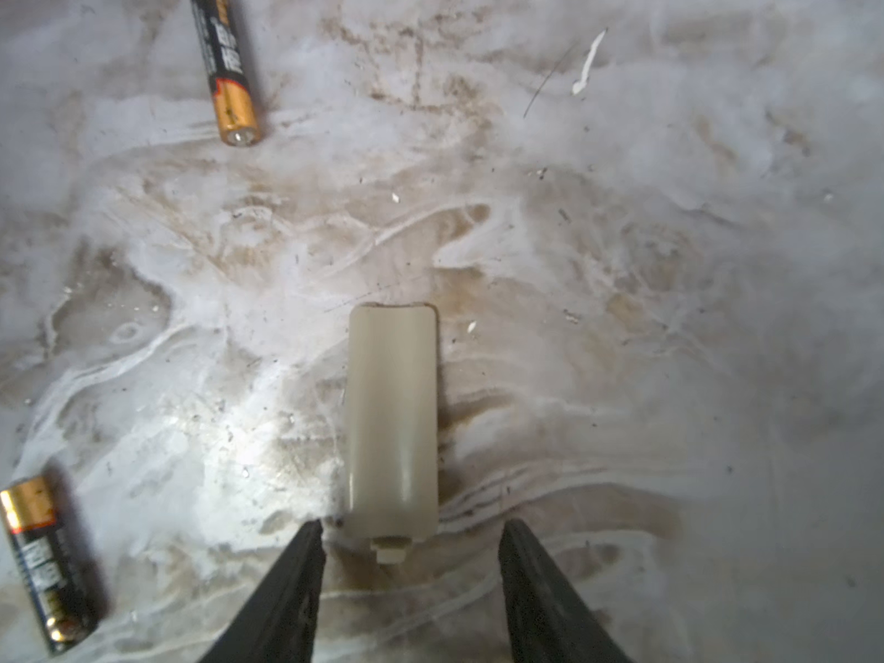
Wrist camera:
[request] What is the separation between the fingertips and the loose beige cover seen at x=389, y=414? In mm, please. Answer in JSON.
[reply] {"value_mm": 30}
